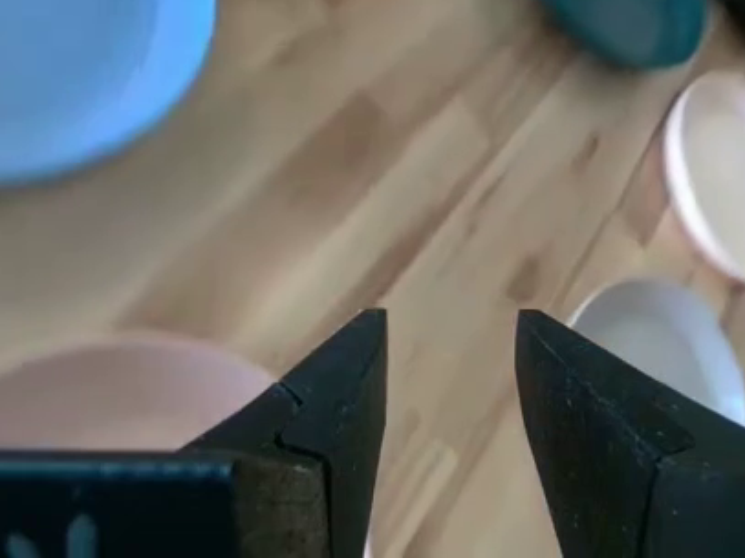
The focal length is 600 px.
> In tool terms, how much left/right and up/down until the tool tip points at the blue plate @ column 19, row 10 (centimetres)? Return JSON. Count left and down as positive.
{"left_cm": 18.1, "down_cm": -6.0}
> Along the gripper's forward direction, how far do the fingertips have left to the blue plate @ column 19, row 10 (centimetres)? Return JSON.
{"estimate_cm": 17.8}
